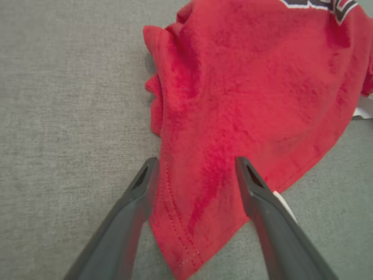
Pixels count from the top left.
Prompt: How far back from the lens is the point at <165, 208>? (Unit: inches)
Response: 4.6 inches

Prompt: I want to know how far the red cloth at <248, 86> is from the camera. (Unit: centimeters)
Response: 13.6 centimeters

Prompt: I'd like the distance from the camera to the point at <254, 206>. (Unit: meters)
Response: 0.075 meters

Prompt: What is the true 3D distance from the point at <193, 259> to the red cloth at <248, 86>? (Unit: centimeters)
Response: 12.1 centimeters

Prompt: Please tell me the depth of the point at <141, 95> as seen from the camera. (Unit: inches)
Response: 5.9 inches

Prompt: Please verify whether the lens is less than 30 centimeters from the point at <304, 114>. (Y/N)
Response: Y

